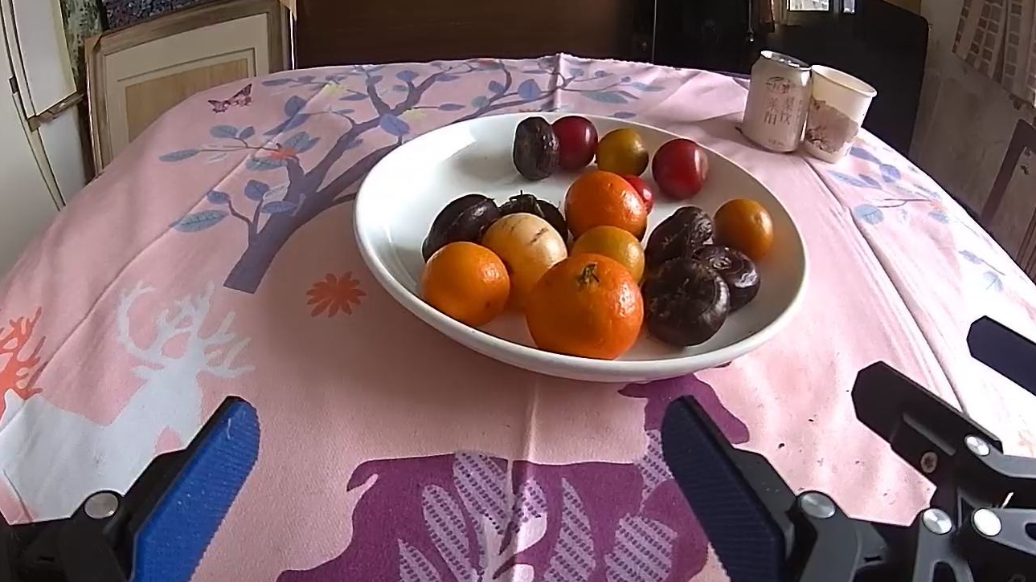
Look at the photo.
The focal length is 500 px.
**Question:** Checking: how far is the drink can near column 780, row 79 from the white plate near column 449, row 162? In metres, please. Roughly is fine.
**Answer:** 0.32 m.

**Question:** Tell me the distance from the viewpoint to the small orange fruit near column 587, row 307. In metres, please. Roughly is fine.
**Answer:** 0.17 m.

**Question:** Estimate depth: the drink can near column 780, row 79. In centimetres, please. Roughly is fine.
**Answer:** 36 cm.

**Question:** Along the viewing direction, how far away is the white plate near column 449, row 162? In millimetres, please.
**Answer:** 330 mm.

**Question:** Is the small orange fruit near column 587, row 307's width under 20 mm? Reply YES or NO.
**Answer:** NO.

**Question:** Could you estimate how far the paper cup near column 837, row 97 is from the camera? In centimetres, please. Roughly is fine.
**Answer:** 34 cm.

